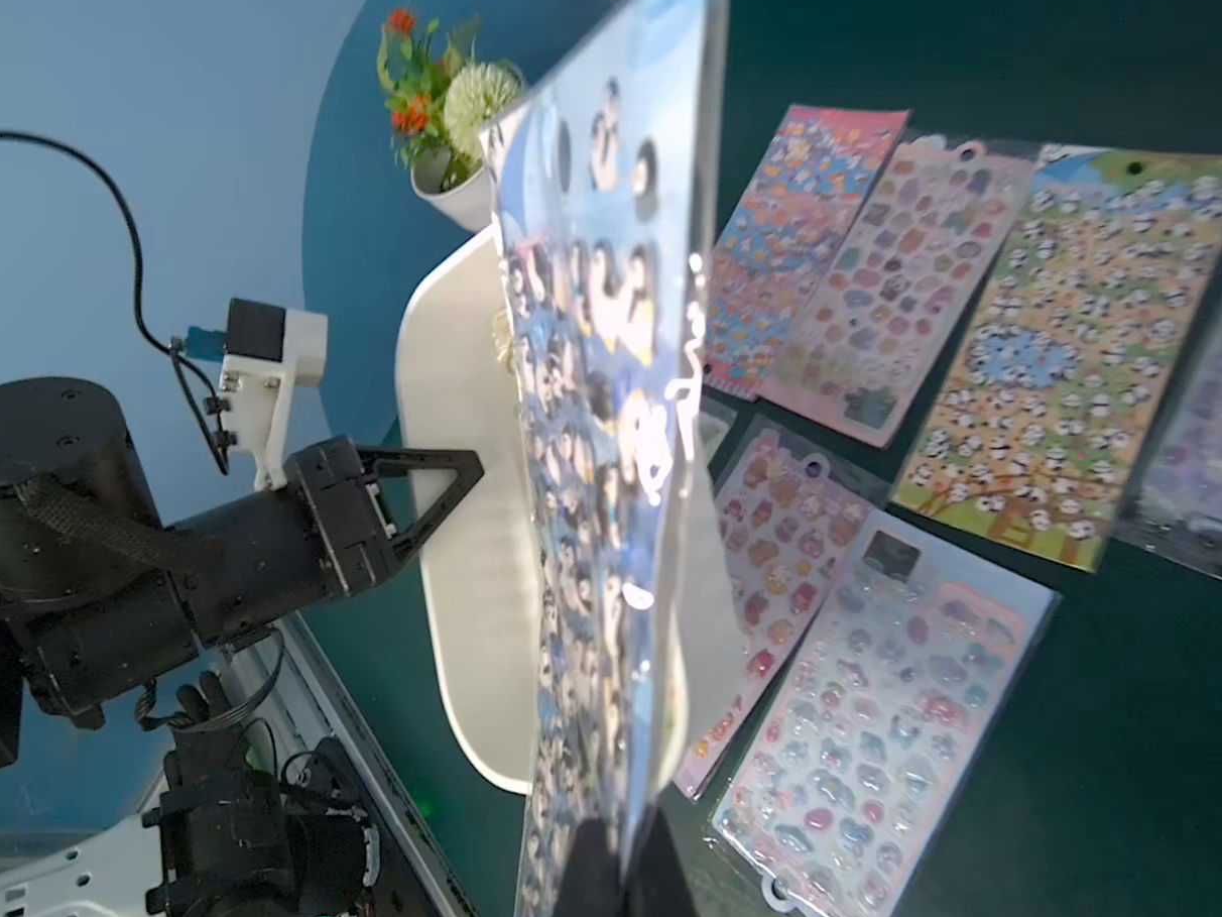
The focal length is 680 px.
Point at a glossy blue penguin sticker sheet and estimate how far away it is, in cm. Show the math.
Position in the image: (920, 641)
Opposite edges: (781, 911), (963, 551)
Apparent span = √((963 - 781)² + (911 - 551)²) = 403 px
Actual span ≈ 19.8 cm
Distance from the camera = focal length × actual span / apparent span = 680 × 19.8 / 403 = 33.4 cm
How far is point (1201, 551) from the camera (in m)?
0.30
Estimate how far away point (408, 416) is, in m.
0.38
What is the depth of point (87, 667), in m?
0.27
